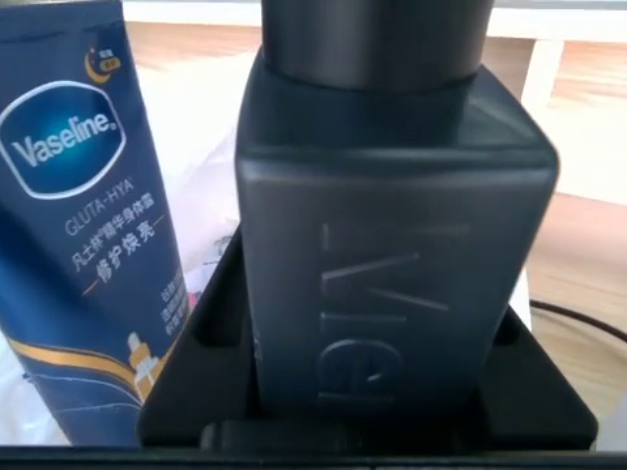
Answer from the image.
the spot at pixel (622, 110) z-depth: 38.3 cm
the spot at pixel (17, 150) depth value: 10.7 cm
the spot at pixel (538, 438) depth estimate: 6.6 cm
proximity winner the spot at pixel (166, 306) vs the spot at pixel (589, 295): The spot at pixel (166, 306)
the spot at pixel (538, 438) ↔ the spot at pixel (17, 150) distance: 12.8 cm
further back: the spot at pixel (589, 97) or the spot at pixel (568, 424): The spot at pixel (589, 97)
